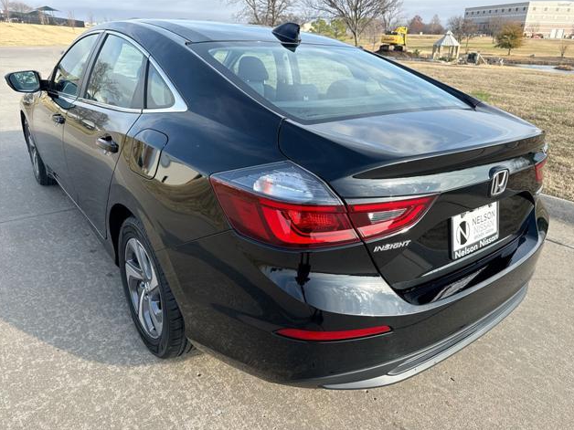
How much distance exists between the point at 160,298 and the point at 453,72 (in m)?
21.2

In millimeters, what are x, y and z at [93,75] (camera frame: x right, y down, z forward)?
(-1258, -910, 2959)

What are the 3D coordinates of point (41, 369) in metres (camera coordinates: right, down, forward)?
(-1.21, 0.76, 2.24)

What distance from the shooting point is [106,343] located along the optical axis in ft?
8.00

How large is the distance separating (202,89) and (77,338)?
1.51 metres

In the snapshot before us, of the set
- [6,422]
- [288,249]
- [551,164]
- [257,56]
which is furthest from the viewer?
[551,164]

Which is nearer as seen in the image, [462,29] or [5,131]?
[5,131]

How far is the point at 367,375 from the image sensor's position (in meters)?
1.67

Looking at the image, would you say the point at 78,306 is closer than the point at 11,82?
Yes

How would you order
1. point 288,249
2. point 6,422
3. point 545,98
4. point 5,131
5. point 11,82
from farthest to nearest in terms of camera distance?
point 545,98 → point 5,131 → point 11,82 → point 6,422 → point 288,249

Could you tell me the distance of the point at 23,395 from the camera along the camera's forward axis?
2.07m

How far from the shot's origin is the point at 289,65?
2520 millimetres

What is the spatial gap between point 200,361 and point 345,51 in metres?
2.09

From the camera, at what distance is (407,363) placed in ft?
5.71

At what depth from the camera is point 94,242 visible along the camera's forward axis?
3559 mm

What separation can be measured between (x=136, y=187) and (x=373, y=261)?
1.19 meters

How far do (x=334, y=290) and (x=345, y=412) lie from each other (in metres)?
0.86

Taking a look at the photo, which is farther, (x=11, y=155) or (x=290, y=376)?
(x=11, y=155)

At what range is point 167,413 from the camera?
6.65ft

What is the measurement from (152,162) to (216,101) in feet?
1.31

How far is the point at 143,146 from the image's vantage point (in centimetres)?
210

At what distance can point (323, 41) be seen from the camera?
120 inches

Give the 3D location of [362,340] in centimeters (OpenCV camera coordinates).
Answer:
(26, 43, 158)
